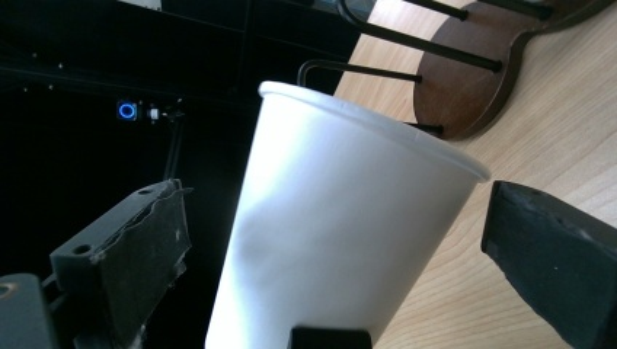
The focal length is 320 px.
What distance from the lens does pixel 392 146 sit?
2.51 inches

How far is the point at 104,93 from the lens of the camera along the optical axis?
1.187 metres

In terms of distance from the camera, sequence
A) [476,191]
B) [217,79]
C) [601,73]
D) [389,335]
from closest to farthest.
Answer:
[601,73] < [476,191] < [389,335] < [217,79]

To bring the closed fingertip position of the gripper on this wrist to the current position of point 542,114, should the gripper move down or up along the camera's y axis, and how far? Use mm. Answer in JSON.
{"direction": "up", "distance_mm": 43}

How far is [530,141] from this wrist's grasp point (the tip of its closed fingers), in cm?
15.8

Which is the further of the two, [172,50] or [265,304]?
[172,50]

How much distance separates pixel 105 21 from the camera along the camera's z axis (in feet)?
3.561

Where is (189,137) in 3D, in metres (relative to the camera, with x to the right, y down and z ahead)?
(-0.492, -0.154, 1.319)

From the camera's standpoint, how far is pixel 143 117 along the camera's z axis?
1.277m

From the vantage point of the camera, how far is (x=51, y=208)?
4.209 feet

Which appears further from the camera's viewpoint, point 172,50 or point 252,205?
point 172,50

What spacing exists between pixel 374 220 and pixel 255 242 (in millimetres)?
30

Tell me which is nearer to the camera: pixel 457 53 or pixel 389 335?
pixel 457 53

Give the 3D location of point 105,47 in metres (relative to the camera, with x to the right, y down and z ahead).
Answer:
(-0.740, -0.465, 1.149)

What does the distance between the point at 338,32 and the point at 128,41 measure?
834 mm

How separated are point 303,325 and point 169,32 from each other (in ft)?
4.372

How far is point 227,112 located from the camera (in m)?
1.409

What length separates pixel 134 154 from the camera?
4.271 ft

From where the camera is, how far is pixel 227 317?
0.325ft

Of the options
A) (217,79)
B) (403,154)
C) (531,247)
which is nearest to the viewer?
(403,154)

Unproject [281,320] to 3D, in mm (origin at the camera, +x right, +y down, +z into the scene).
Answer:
(-6, 34, 74)

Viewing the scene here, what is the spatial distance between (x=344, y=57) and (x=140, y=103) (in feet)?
2.808

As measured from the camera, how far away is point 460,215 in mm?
249

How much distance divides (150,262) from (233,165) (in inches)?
51.52

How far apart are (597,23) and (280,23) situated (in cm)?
127.4

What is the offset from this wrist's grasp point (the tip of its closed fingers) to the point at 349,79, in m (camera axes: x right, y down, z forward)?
(0.059, -0.159, 0.395)

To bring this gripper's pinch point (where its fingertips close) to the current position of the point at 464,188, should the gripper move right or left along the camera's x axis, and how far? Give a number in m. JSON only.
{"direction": "right", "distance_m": 0.027}
